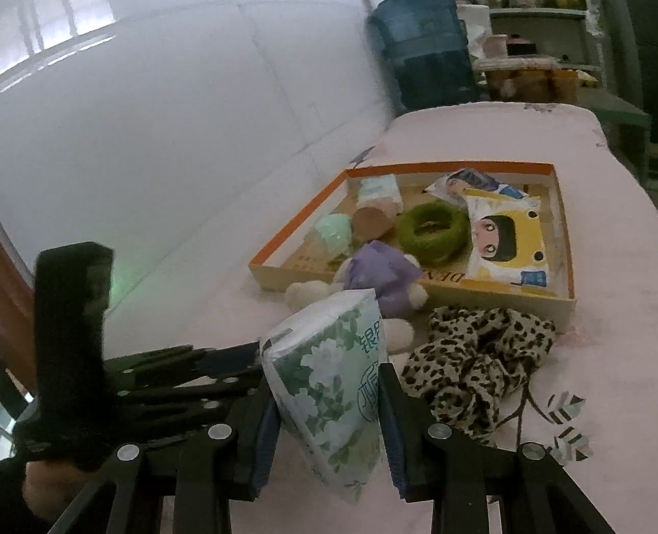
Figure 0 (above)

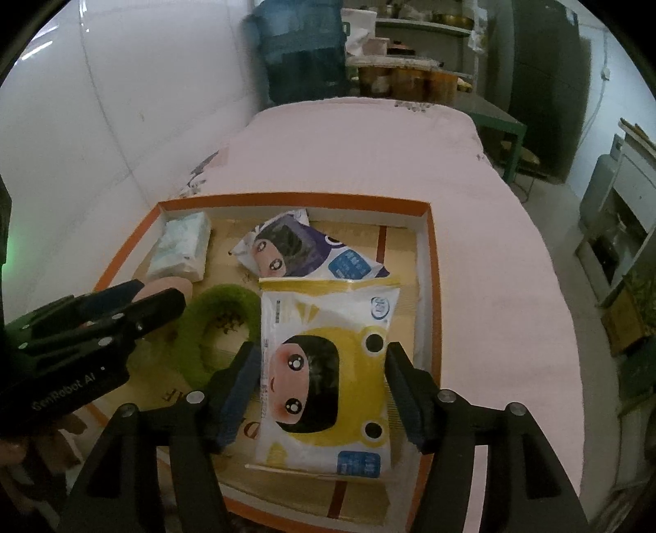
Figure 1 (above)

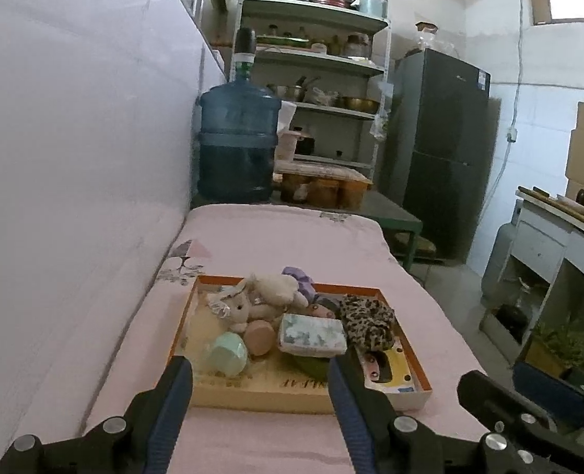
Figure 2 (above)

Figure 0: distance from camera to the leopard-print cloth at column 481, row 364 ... 155 mm
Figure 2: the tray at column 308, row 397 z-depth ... 290 mm
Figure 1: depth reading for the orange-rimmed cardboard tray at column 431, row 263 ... 165 mm
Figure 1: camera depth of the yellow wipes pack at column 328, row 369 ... 120 mm
